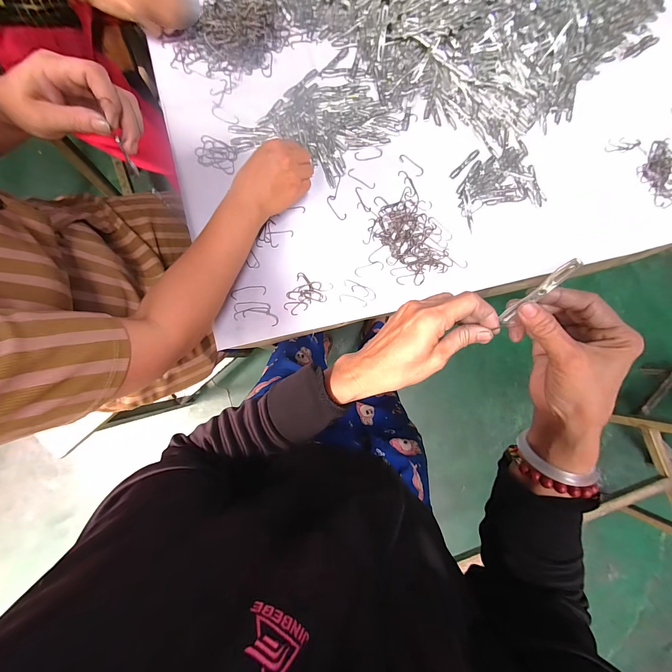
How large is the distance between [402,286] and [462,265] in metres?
0.10

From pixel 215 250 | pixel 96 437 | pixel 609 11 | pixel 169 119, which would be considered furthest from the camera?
pixel 96 437

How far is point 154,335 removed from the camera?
291 millimetres

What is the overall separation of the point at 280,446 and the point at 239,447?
3.9 centimetres

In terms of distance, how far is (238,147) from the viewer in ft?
1.47

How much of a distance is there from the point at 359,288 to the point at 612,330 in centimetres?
28.5

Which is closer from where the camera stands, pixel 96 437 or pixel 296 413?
pixel 296 413

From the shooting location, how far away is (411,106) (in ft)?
1.54

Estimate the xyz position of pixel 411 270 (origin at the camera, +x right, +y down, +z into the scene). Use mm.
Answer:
(114, -99, 448)

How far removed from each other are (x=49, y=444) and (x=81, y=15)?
1035 mm

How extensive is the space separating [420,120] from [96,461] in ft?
5.09

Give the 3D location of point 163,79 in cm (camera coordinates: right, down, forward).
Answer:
(-26.2, -38.9, 45.1)

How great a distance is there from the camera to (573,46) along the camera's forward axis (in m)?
0.47

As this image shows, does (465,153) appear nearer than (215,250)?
No

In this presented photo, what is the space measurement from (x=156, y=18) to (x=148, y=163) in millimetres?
330

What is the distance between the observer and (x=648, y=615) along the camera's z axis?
3.818 feet

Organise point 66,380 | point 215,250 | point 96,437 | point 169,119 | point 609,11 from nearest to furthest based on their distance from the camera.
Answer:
point 66,380, point 215,250, point 169,119, point 609,11, point 96,437

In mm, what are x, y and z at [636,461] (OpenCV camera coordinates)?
(1273, 530, 1257)

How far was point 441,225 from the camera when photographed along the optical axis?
46.0 centimetres

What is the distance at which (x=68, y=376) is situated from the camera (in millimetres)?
221

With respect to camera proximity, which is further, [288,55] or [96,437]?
[96,437]

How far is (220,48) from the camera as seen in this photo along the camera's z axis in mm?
448

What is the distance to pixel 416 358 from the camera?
24.1cm
